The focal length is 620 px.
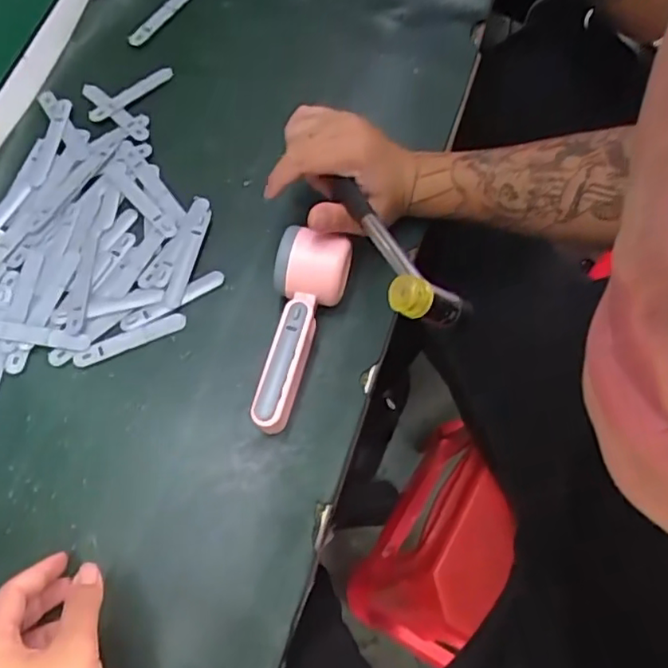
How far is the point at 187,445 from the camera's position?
494 millimetres

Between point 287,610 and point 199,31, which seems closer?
point 287,610

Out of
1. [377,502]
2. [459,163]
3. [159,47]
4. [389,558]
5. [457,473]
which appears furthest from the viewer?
[377,502]

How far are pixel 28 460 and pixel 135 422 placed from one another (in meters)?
0.086

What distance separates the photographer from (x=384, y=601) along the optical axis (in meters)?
0.919

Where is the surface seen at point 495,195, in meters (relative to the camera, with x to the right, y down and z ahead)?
(0.134, -0.114, 0.512)

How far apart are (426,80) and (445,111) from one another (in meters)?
0.045

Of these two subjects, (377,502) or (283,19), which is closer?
(283,19)

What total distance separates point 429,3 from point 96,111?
362 millimetres

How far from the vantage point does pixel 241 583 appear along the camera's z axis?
45.6cm

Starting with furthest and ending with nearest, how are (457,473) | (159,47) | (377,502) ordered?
(377,502)
(457,473)
(159,47)

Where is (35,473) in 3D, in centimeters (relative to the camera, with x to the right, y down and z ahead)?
(-23.3, 10.8, 48.2)

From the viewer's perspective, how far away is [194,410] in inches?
19.83

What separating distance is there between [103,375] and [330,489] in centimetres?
20.9

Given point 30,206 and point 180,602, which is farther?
point 30,206

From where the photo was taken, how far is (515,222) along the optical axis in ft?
1.711

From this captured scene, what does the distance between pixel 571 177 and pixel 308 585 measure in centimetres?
37.6

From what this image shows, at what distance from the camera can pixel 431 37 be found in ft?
2.100

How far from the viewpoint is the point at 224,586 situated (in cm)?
45.7

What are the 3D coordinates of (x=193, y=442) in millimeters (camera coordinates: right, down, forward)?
(-113, 86, 495)

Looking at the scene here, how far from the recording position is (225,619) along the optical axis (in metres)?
0.447

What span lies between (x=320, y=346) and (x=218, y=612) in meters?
0.215

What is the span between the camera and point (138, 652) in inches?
17.21
